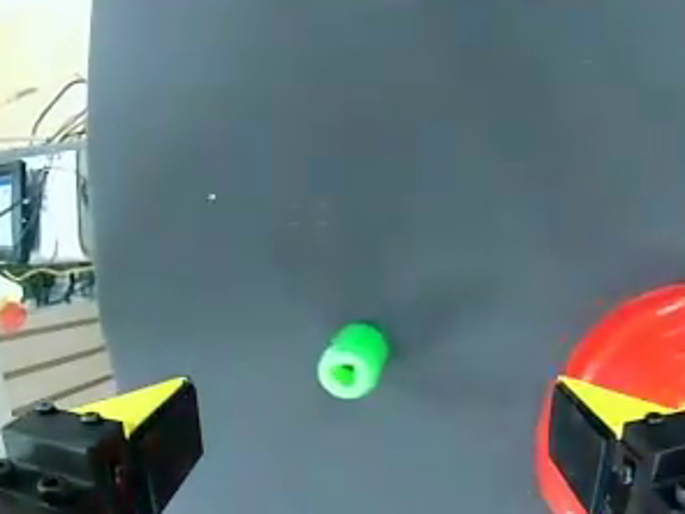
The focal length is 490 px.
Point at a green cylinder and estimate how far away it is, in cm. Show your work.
Pixel: (352, 360)
Opposite edges: (331, 343), (381, 381)
Span in the image = sqrt((381 - 331)^2 + (381 - 343)^2) = 63 px
Real span: about 2.7 cm
Distance from the camera = focal length * real span / span in the image = 490 * 2.7 / 63 = 21.0 cm
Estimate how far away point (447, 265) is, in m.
0.25
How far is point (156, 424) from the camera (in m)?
0.09
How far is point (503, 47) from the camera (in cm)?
25.6
